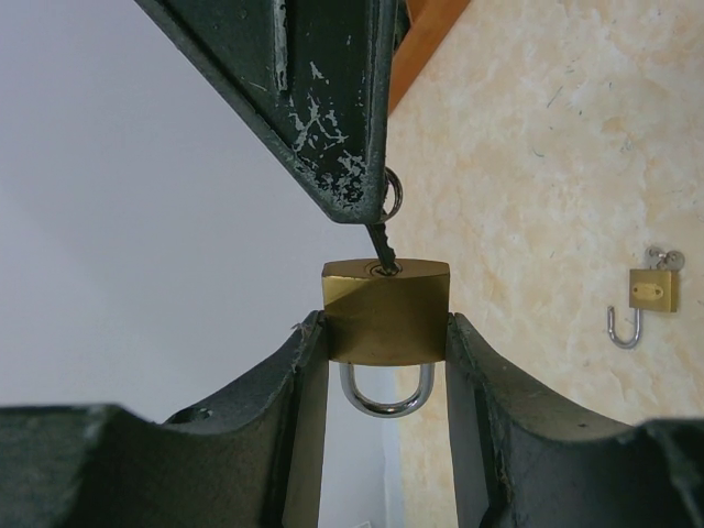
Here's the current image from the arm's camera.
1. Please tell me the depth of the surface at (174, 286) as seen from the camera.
Roughly 664mm
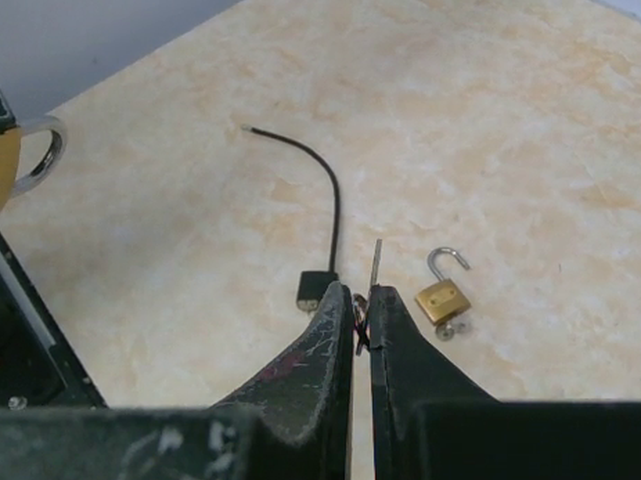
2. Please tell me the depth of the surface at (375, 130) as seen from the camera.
Roughly 646mm
